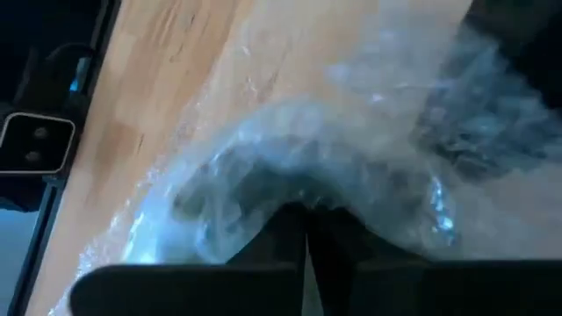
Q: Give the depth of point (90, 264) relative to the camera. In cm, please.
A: 22.4
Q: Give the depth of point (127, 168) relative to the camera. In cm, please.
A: 21.5
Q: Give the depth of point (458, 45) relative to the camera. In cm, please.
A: 15.9
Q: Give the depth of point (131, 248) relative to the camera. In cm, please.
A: 21.2
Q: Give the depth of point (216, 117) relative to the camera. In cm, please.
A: 19.4
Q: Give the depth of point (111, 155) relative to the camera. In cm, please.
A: 21.9
